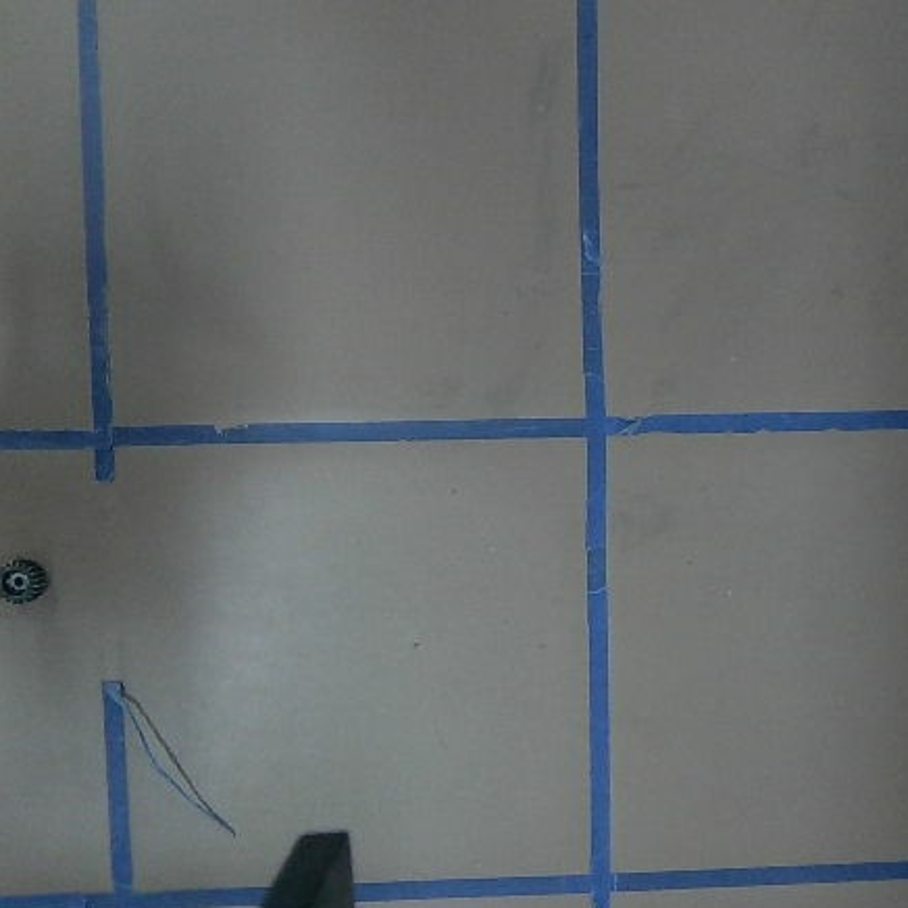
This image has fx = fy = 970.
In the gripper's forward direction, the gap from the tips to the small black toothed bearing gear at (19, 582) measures 32 cm.
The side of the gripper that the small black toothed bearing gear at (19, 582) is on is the left.
